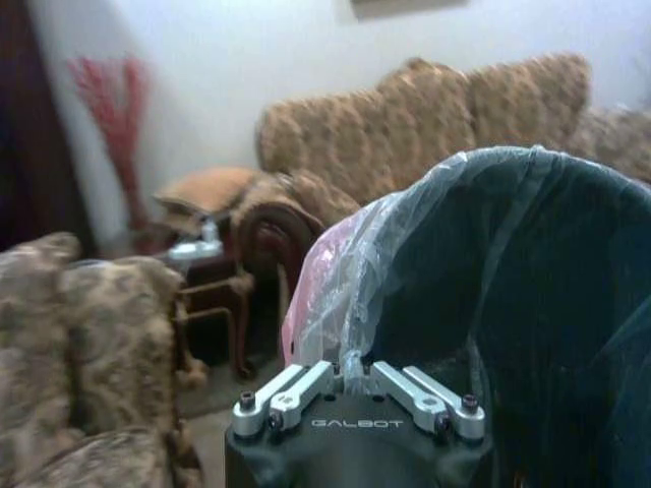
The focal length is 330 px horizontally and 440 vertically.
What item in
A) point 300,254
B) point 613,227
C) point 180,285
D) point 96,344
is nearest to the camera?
point 613,227

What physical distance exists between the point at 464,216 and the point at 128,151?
2.071m

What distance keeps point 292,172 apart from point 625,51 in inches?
94.35

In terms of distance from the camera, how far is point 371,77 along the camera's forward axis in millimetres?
2112

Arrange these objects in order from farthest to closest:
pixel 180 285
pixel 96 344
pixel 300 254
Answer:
pixel 300 254 > pixel 180 285 > pixel 96 344

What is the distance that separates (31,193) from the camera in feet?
5.380

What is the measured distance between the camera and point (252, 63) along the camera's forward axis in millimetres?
1995

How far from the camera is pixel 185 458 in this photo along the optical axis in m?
0.928

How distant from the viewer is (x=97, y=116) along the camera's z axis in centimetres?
173.5

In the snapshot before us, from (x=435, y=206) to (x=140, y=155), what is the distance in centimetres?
222.0

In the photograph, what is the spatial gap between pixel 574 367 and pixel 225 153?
208.2 cm

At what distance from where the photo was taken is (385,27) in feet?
6.767

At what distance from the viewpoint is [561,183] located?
0.207 m

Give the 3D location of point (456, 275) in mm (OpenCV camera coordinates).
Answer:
(94, 16, 245)

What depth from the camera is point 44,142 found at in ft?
5.750

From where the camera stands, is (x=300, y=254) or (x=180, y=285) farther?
(x=300, y=254)

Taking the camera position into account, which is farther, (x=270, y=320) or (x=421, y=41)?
(x=421, y=41)

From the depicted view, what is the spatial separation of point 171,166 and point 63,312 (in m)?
1.446

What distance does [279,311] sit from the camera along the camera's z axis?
1438mm

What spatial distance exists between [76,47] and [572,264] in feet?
7.971

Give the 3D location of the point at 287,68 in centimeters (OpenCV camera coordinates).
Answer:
(-25.7, -81.7, 202.8)

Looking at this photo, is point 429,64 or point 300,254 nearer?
point 300,254

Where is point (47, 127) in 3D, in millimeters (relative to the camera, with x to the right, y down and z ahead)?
(-1530, -481, 1789)
